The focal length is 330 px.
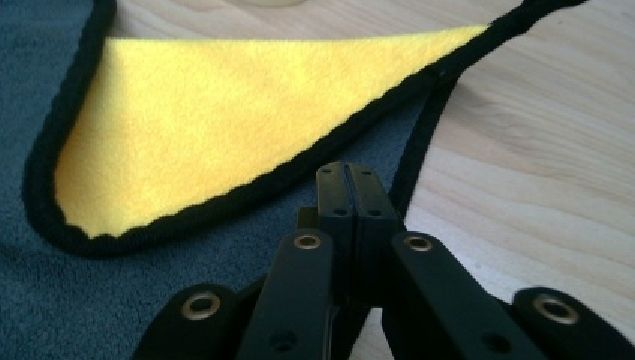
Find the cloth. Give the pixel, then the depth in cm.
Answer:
(246, 128), 12.6 cm

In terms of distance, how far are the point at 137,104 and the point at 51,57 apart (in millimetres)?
51

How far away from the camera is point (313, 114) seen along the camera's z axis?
134 millimetres

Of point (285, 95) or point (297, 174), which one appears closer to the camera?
point (297, 174)

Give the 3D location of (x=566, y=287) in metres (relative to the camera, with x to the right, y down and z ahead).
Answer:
(0.098, 0.042, 0.126)

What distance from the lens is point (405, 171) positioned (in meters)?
0.133

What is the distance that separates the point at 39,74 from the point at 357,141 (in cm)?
13.5

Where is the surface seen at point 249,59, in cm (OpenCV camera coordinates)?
(-3.1, -5.5, 14.8)

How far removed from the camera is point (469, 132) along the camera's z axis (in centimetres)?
15.6

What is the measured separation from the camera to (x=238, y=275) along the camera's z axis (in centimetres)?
9.5

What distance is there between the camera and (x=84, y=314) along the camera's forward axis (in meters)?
0.087

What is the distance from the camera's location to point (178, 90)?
13.4 centimetres

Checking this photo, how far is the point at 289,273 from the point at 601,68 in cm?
22.6

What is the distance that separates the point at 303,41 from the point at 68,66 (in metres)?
0.103

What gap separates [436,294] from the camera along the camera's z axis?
5.4 centimetres

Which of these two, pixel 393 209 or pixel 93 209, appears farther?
pixel 93 209

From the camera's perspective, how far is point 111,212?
0.337ft

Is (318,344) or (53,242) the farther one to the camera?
(53,242)
